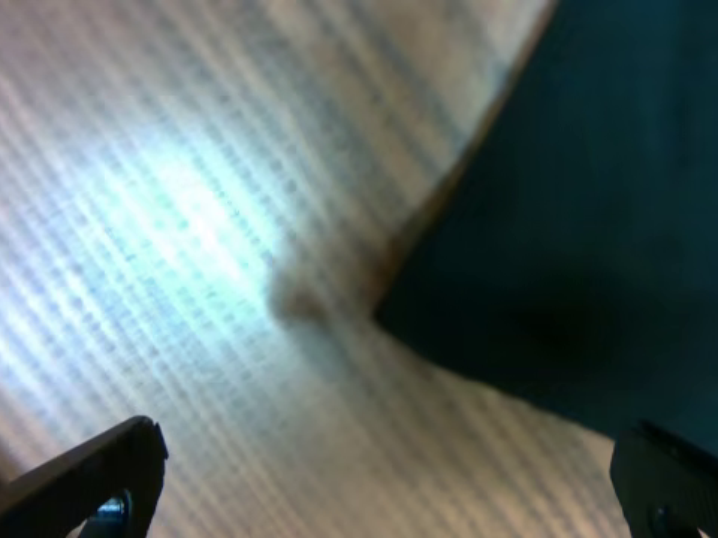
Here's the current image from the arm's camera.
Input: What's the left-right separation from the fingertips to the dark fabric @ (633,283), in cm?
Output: 5.9 cm to the right
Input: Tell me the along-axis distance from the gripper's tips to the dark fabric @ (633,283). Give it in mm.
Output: 32 mm
